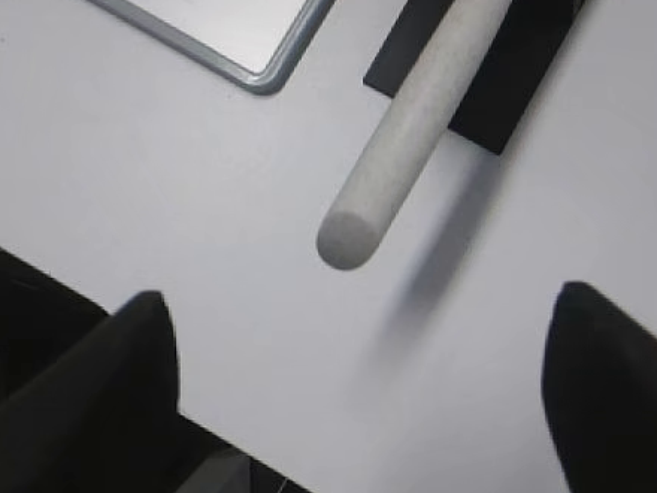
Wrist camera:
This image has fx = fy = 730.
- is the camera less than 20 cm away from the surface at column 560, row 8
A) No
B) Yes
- A
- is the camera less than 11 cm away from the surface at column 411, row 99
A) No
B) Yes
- A
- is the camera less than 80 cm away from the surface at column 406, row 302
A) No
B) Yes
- B
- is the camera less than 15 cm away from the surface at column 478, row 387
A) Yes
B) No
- B
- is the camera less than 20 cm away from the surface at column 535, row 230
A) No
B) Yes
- A
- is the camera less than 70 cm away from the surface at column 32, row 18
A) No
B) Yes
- B
